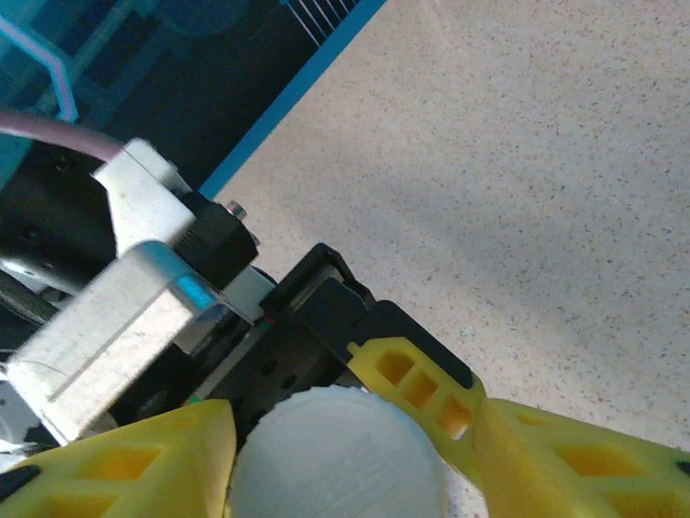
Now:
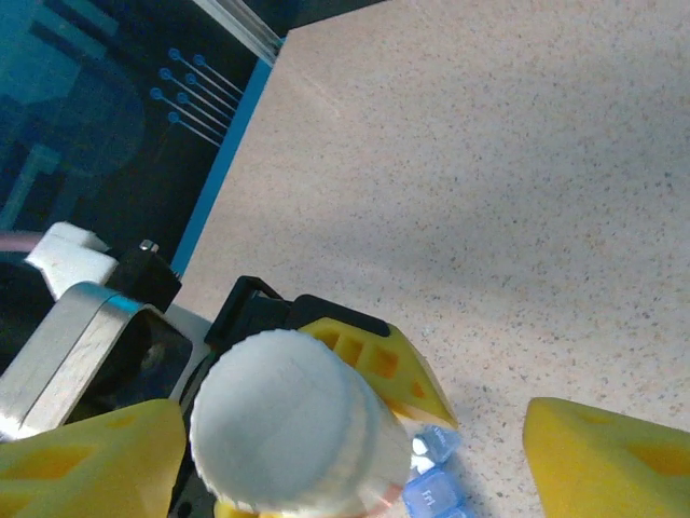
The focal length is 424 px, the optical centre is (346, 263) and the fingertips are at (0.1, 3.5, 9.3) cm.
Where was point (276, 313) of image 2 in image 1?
[349, 309]
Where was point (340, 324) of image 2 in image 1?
[417, 351]
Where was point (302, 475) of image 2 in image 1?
out of view
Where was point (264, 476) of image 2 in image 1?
out of view
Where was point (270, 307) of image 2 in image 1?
[344, 299]
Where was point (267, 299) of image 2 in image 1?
[343, 287]
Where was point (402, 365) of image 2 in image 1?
[471, 428]
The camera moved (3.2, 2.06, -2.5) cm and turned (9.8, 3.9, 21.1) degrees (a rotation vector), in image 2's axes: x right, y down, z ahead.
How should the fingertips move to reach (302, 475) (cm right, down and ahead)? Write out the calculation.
Same point in image 1: out of view, so can't triangulate
Depth by eye: about 8.5 cm
Right of the camera = (x - centre x) * depth / focal length = (302 - 346) * 8.5 / 424 = -0.9 cm
Down from the camera = (y - centre y) * depth / focal length = (475 - 263) * 8.5 / 424 = 4.2 cm
From the fingertips = (right, down, depth) - fingertips = (-0.9, 4.2, 8.5) - (0.1, 3.5, 9.3) = (-1.0, 0.7, -0.8) cm
Between the fingers? yes
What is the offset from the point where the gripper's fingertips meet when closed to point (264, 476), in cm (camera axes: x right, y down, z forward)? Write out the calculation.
Same point in image 1: out of view, so can't triangulate
Depth by eye: about 8.6 cm
Right of the camera = (x - centre x) * depth / focal length = (264 - 346) * 8.6 / 424 = -1.7 cm
Down from the camera = (y - centre y) * depth / focal length = (476 - 263) * 8.6 / 424 = 4.3 cm
From the fingertips = (right, down, depth) - fingertips = (-1.7, 4.3, 8.6) - (0.1, 3.5, 9.3) = (-1.8, 0.8, -0.7) cm
Between the fingers? yes
